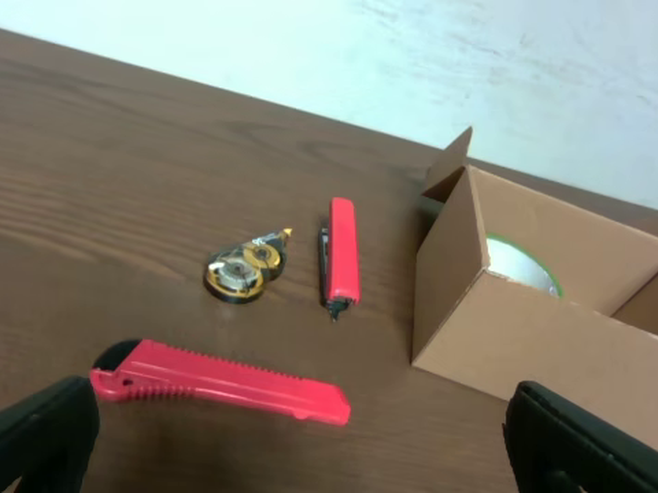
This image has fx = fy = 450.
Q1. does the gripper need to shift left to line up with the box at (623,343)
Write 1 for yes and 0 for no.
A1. 0

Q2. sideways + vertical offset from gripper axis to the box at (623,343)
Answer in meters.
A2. Right by 0.180 meters; down by 0.083 meters.

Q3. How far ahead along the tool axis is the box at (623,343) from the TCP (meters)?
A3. Roughly 0.126 meters.

